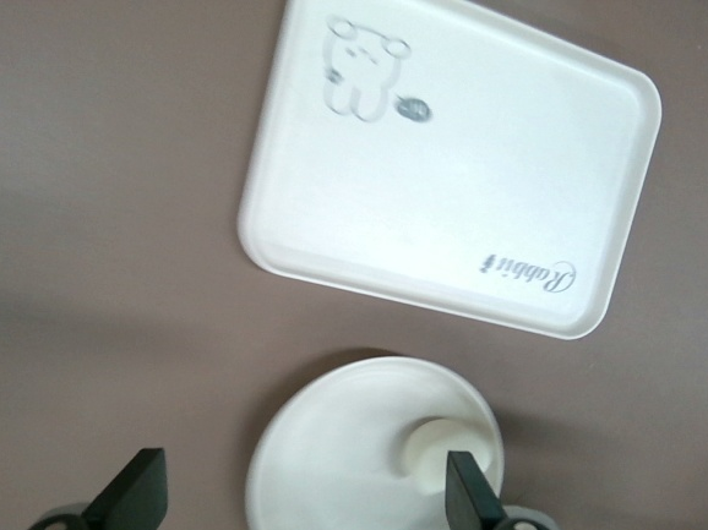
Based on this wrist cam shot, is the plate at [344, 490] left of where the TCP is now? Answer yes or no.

no

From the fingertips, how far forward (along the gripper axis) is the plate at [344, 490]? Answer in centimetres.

19.5

